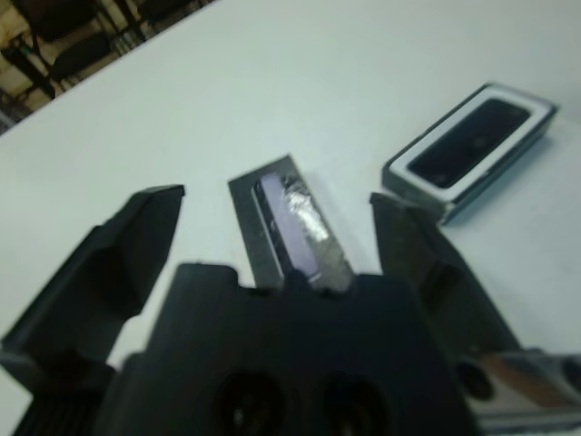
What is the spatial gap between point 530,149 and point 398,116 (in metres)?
0.093

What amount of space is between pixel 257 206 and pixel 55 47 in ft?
8.301

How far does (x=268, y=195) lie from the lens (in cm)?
18.8

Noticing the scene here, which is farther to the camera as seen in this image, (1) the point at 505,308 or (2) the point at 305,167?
(2) the point at 305,167

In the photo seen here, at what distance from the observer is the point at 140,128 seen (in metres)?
0.351

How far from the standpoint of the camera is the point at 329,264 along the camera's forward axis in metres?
0.148

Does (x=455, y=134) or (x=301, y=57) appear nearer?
(x=455, y=134)

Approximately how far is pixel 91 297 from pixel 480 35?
14.16 inches

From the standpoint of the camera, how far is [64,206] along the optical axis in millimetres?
311

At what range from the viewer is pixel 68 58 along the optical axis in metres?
1.767

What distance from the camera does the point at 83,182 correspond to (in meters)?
0.327

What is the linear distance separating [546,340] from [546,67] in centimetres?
21.8

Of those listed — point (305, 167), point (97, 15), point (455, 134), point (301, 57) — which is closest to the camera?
point (455, 134)

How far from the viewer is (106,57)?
1838mm

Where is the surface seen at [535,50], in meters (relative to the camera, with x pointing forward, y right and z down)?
(0.219, 0.222, -0.146)

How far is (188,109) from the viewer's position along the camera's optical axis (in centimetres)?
34.0

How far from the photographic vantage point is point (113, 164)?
325 mm

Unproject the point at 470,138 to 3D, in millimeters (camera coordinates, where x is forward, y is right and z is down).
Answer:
(169, 123, -52)

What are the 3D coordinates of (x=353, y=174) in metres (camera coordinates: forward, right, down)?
(0.208, 0.059, -0.035)

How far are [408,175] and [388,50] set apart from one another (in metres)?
0.190

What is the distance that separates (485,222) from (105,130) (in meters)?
0.448

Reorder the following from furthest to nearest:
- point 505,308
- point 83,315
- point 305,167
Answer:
point 305,167, point 505,308, point 83,315

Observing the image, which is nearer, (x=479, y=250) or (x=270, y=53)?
(x=479, y=250)
